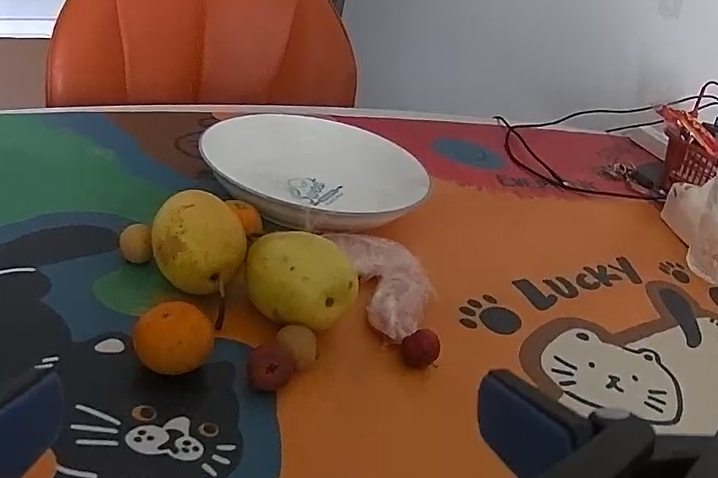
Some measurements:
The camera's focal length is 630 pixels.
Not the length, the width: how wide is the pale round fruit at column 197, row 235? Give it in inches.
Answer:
approx. 2.5 inches
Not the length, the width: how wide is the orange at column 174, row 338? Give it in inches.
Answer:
approx. 1.8 inches
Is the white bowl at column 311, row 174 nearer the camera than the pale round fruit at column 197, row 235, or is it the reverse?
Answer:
the pale round fruit
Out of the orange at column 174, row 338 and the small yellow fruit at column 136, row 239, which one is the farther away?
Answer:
the small yellow fruit
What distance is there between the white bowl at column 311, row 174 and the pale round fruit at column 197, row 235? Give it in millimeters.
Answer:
approx. 226 millimeters
